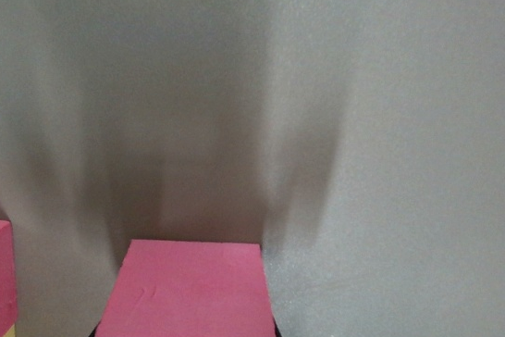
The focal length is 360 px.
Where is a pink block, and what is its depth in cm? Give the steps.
Location: (185, 333)
Edge pixels: (97, 330), (274, 330)
Apparent size = 274 - 97 = 177 px
Real size ≈ 5.5 cm
Depth = focal length · real size / apparent size = 360 · 5.5 / 177 = 11.2 cm
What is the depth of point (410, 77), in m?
0.13
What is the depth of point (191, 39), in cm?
13.4
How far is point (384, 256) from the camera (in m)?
0.16
